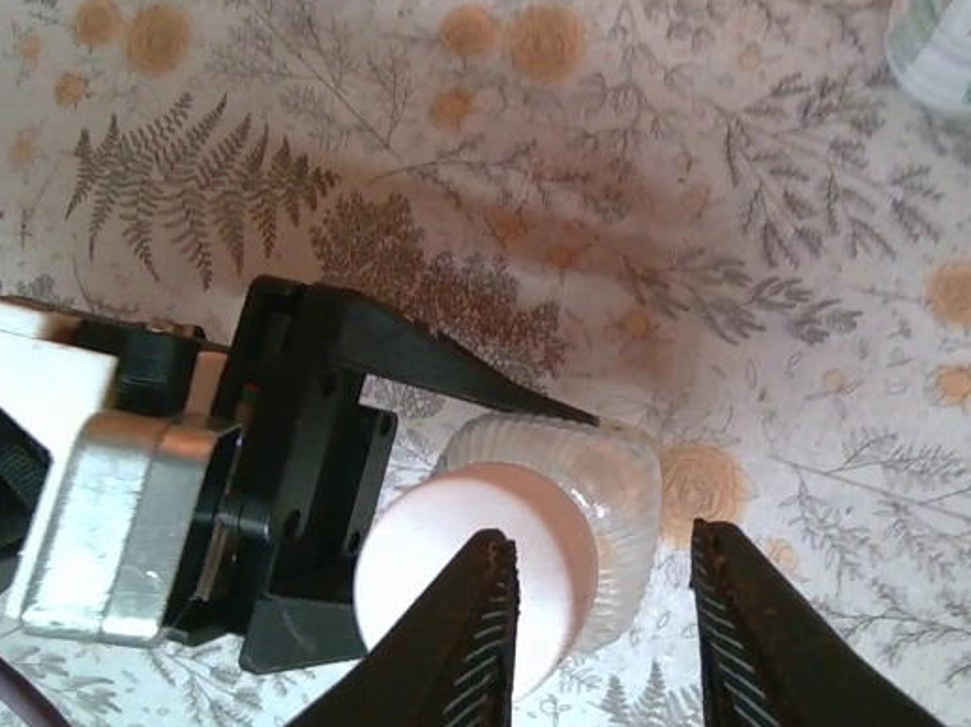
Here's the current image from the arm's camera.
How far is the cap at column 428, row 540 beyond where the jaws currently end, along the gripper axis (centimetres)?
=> Roughly 2.0 cm ahead of the tips.
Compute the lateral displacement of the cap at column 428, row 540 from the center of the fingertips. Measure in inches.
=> Estimate: 1.1 in to the left.
